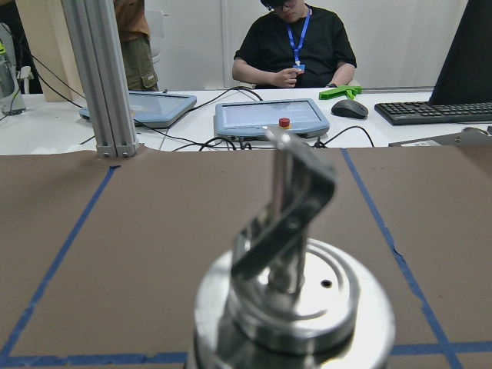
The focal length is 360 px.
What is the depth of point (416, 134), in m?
0.93
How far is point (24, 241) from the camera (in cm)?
44.2
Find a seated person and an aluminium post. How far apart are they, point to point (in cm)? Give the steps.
Seated person: pixel (295, 39), depth ≈ 171.9 cm
Aluminium post: pixel (100, 78), depth ≈ 54.3 cm
Gap in the image plane ≈ 70.4 cm
Depth gap = 171.9 - 54.3 = 117.6 cm
Total distance = √(gap in the image plane² + depth gap²) = √(70.4² + 117.6²) = 137.1 cm
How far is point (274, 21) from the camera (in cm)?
174.5
